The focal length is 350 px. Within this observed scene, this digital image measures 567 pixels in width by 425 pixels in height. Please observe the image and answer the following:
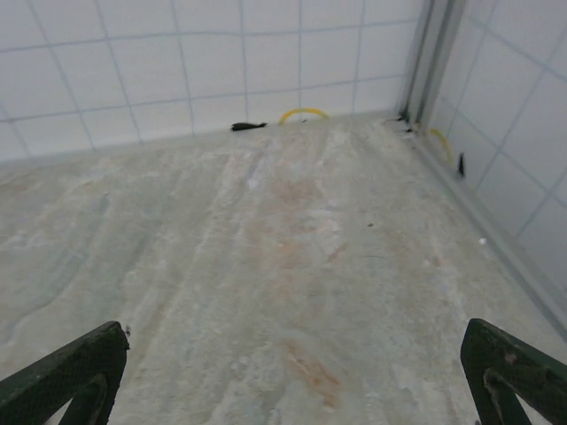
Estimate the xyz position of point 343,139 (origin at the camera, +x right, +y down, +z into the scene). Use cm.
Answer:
(7.1, -9.2, 43.3)

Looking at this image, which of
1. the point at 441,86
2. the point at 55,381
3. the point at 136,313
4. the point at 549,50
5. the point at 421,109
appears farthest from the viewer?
the point at 421,109

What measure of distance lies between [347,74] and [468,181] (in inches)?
8.29

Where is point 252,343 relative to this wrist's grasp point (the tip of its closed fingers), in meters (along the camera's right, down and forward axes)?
(-0.027, 0.061, 0.159)

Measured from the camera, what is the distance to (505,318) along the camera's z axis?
0.871ft

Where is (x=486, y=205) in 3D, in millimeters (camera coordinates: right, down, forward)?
(243, -9, 417)

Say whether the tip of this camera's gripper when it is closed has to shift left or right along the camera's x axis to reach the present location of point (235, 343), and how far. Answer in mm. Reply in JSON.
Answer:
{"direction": "left", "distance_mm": 40}

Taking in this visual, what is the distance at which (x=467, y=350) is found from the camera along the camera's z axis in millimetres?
92

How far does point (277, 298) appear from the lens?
279mm

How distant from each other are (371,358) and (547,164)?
25.6cm

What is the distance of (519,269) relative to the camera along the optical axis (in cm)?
31.6

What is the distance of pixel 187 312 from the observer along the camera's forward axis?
27.2 cm

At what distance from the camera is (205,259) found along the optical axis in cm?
30.7

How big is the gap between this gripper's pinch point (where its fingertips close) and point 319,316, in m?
0.180

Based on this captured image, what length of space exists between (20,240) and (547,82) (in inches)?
20.25

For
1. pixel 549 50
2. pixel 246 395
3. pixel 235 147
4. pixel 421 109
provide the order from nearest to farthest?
pixel 246 395 < pixel 549 50 < pixel 235 147 < pixel 421 109

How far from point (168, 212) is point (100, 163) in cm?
13.0

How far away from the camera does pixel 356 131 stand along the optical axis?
1.457 ft

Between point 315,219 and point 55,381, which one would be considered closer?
point 55,381

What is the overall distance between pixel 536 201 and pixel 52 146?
1.870 feet

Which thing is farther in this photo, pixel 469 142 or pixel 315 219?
pixel 469 142

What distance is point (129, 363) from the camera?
24.5cm

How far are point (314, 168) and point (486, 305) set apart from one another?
0.214m

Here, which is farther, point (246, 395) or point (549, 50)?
point (549, 50)

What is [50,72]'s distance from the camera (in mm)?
384

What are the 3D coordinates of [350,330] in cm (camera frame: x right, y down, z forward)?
(4.8, 8.8, 25.9)

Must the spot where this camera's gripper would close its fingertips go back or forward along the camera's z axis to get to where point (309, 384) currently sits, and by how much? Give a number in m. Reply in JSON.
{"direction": "forward", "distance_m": 0.139}
